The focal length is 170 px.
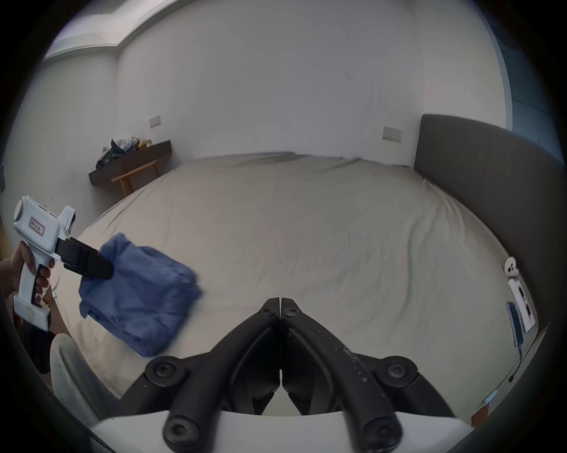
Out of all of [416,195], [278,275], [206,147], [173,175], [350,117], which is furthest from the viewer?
[206,147]

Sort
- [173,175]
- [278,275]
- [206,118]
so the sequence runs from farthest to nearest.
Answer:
1. [206,118]
2. [173,175]
3. [278,275]

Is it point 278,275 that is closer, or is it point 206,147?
point 278,275

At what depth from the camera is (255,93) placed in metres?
1.014

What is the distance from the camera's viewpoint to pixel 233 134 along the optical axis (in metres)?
1.222

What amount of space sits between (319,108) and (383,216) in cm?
101.2

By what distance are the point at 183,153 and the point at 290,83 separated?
45.70 inches

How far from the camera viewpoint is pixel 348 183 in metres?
0.724

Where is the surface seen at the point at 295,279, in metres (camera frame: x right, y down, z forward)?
(0.023, 0.100, 0.308)

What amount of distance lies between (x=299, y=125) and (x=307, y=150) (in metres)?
0.212

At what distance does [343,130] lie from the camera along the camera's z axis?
3.609 feet

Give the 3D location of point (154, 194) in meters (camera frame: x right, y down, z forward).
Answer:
(-0.680, -0.172, 0.701)

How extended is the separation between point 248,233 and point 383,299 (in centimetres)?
34.3

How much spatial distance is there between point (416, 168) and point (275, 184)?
1.236 m

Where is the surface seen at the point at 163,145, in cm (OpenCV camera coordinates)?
(-115.5, -78.7, 122.0)

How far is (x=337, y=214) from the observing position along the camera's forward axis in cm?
49.5

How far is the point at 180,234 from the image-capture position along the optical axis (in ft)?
1.389

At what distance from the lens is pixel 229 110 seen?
1.105 meters

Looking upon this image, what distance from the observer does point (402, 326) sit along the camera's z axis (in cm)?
20.6

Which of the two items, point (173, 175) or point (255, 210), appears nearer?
point (255, 210)

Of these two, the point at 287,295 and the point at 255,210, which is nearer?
the point at 287,295

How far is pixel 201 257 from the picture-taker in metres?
0.354

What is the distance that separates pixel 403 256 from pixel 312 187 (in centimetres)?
43.9
